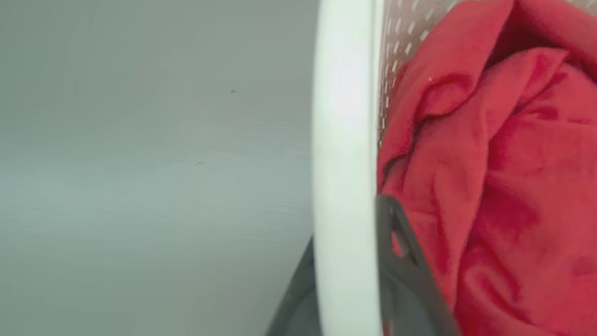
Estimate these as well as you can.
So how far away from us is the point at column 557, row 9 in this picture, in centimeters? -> around 15.7 cm
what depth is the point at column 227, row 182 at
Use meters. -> around 0.366 m
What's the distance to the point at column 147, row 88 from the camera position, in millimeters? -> around 380 mm
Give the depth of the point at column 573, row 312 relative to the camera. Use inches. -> around 4.9 in
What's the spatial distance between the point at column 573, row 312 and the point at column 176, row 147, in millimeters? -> around 329 mm
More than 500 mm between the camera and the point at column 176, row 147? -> no
